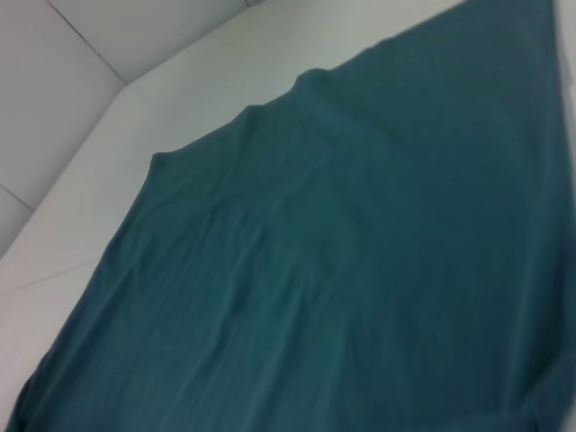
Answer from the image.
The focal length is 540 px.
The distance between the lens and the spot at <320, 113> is 56.1 cm.
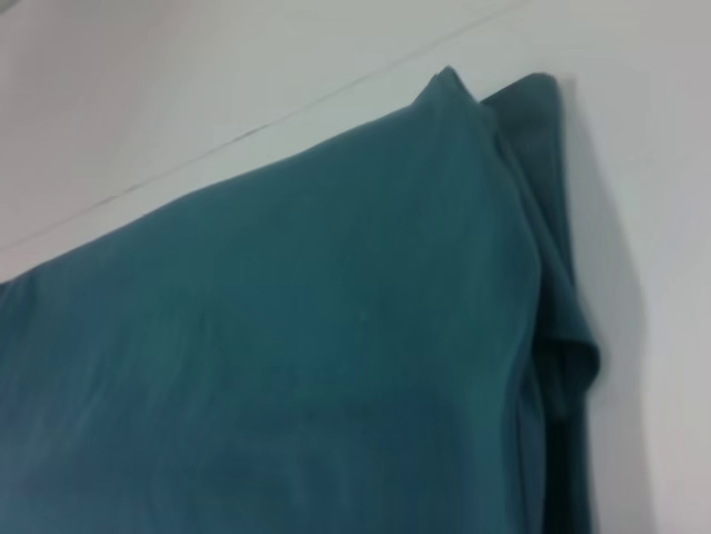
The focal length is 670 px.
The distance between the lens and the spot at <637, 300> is 23.5 cm.
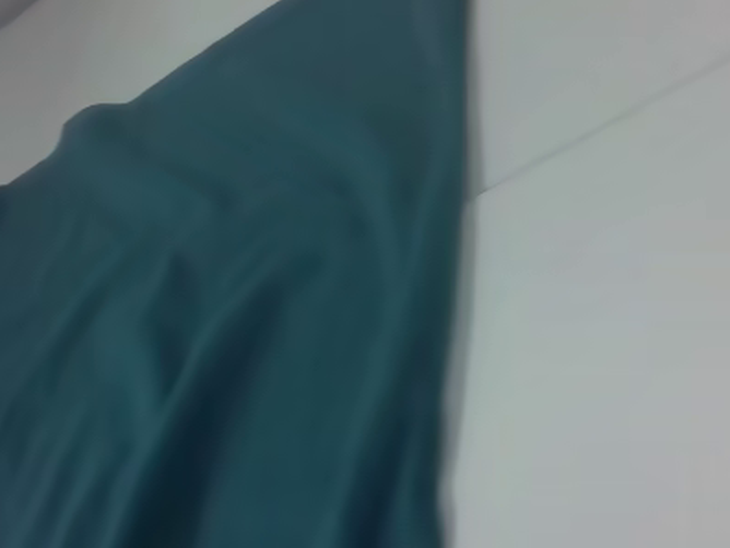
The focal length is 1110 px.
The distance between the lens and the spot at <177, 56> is 67.3 cm.
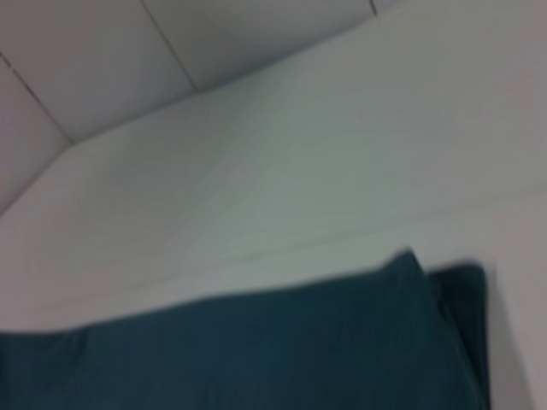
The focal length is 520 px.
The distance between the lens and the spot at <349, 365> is 32.9 cm.
